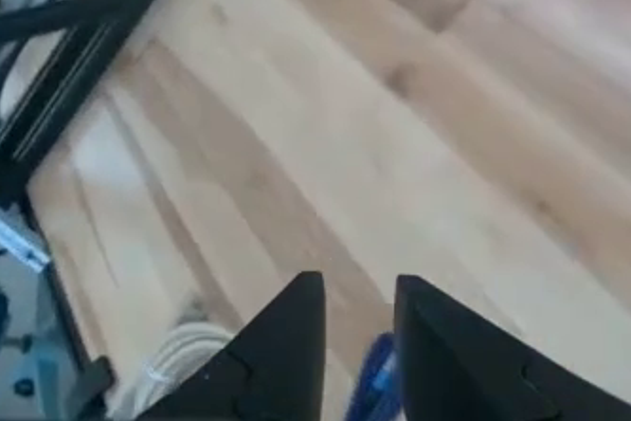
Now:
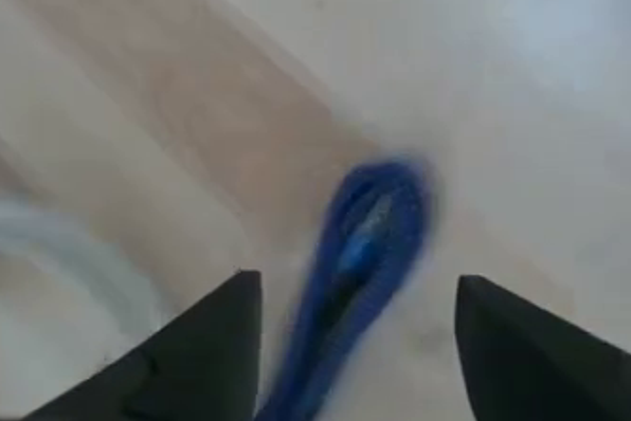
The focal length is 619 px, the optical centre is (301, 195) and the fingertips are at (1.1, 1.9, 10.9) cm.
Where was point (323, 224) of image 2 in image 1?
[368, 363]
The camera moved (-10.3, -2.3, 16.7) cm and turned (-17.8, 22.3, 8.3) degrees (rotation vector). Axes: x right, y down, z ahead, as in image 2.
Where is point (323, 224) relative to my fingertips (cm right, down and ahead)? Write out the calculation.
In image 1: (368, 363)
Lens distortion: small
Corrected for the turn = (368, 363) rotated by (17.8, -22.3, -8.3) degrees = (133, 173)
Parallax in x = 133 - 323 = -190 px
Pixels from centre = 133 - 301 = -168 px
Depth = (focal length * move right - pixels from centre * move ahead) / parallax = (619 * (-10.3) - (-168) * 16.7) / (-190) = (-6375.7 - (-2805.6)) / (-190) = -3570.1 / (-190) = 18.8 cm
Right of the camera = (x - centre x) * depth / focal length = (323 - 301) * 18.8 / 619 = 0.7 cm
Down from the camera = (y - centre y) * depth / focal length = (224 - 195) * 18.8 / 619 = 0.9 cm
Offset = (right, down, depth) - fingertips = (0.7, 0.9, 18.8) - (1.1, 1.9, 10.9) = (-0.4, -1.0, 7.9) cm
If I closed now, would that point be between the fingertips? no
